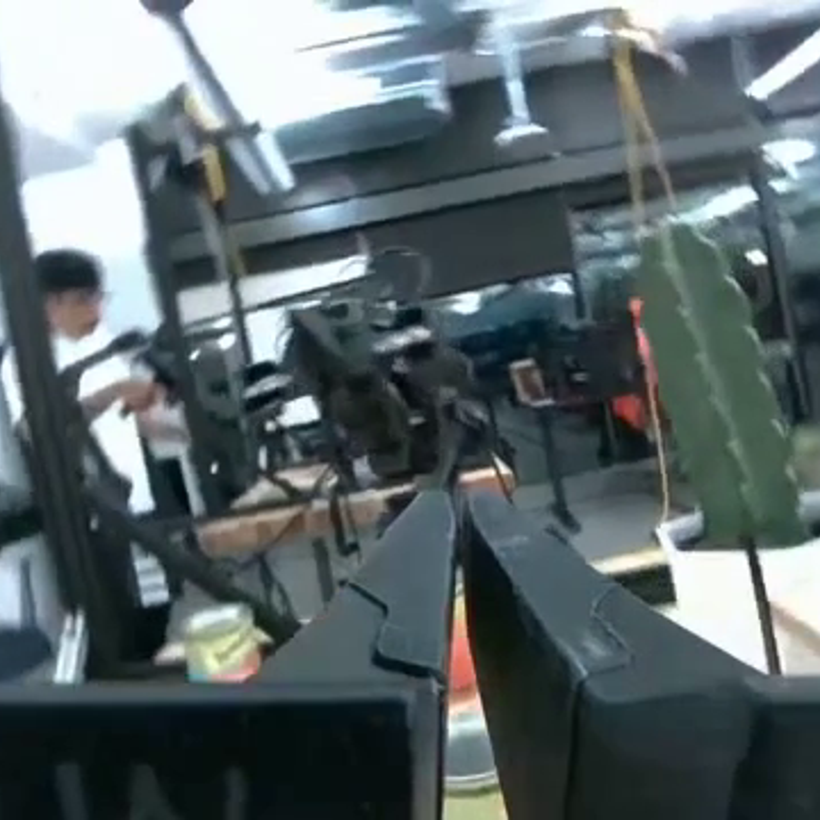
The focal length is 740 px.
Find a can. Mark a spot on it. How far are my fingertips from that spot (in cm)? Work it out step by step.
Where the fingertips would meet: at (471, 533), depth ≈ 10.9 cm
Can: at (224, 648), depth ≈ 65.9 cm
Ahead = object depth - fingertip depth = 65.9 - 10.9 = 55.0 cm
Right of the fingertips ≈ -16.6 cm
Down from the fingertips ≈ 19.6 cm
Distance = √(ahead² + right² + down²) = √(55.0² + (-16.6)² + 19.6²) = 60.7 cm
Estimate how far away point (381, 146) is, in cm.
533.8
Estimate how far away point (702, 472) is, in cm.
49.9
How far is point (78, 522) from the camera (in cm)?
76.5
